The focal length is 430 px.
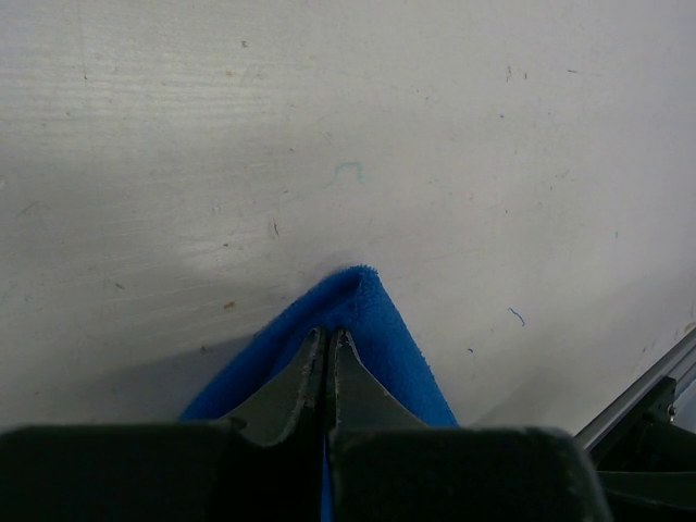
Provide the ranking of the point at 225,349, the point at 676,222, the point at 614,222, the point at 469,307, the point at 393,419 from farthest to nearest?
1. the point at 676,222
2. the point at 614,222
3. the point at 469,307
4. the point at 225,349
5. the point at 393,419

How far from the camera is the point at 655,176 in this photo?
34.7cm

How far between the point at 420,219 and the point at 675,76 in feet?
0.999

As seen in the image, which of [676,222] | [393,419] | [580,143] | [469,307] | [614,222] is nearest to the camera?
[393,419]

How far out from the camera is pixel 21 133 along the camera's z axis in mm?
98

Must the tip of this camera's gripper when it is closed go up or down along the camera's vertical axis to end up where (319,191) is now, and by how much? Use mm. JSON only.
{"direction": "up", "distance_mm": 50}

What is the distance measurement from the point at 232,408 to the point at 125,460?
0.383 feet

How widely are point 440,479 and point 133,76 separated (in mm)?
120

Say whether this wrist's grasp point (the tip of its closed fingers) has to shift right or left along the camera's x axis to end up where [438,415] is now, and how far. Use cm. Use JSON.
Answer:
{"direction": "right", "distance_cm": 4.0}

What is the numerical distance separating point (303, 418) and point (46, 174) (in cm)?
8.6

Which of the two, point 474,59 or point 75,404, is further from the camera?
point 474,59

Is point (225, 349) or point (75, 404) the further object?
point (225, 349)

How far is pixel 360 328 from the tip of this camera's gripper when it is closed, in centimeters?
1.1

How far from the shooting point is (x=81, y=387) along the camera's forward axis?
0.115 metres

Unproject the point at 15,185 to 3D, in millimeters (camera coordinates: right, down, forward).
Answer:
(-80, -19, 99)

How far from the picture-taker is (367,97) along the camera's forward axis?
0.156 metres

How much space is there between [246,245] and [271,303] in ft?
0.075

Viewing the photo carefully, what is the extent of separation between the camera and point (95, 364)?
0.116 meters

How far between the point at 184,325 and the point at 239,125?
0.063m

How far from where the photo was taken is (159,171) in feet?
0.385

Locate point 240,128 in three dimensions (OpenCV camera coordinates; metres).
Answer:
(-0.035, -0.041, 0.129)

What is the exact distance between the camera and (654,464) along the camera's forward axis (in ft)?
1.274

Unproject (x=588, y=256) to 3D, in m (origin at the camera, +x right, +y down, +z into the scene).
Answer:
(0.165, -0.006, 0.297)

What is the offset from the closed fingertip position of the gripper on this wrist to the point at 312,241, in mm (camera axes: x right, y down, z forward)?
(-7, -33, 4)

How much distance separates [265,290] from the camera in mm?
145

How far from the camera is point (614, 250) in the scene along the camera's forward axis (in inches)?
12.77

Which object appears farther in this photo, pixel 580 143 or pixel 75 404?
pixel 580 143
